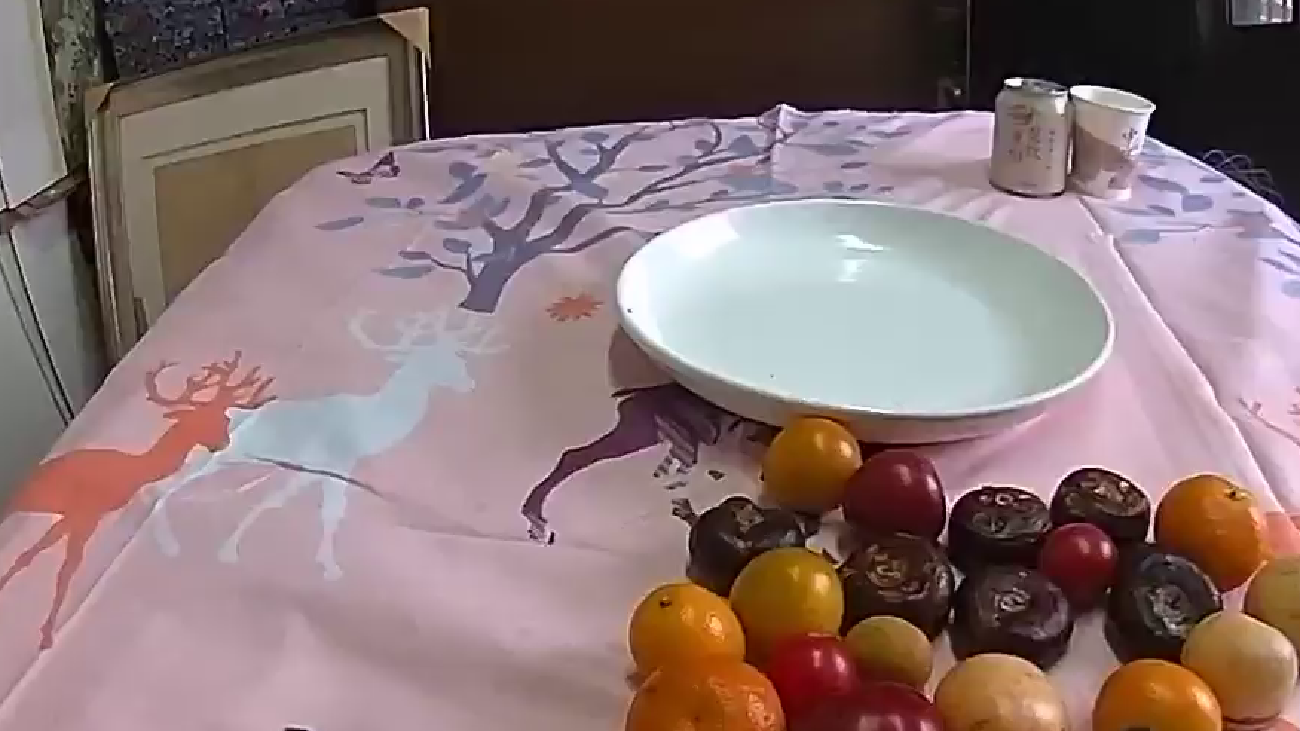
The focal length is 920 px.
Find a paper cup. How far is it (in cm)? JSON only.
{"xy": [1112, 121], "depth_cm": 64.2}
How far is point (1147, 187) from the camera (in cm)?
69.8
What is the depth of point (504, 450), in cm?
40.4
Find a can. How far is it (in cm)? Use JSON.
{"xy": [1028, 121], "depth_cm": 65.6}
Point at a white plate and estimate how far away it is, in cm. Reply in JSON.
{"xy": [905, 321], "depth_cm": 48.8}
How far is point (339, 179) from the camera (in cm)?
78.6
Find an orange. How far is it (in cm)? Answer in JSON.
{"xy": [707, 724], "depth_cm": 23.6}
